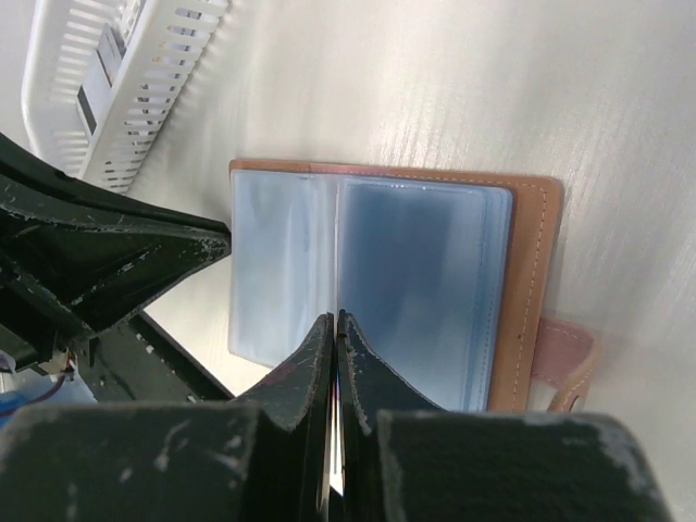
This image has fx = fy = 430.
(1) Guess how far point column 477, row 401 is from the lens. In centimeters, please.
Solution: Depth: 14 cm.
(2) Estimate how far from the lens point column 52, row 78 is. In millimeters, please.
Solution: Around 293 mm.
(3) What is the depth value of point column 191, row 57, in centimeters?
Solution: That's 22 cm.
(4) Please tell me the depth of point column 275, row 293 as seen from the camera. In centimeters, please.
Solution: Close to 20 cm.
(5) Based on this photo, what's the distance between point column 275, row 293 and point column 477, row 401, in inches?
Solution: Straight line: 4 in.
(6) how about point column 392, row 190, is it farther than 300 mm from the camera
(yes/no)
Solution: No
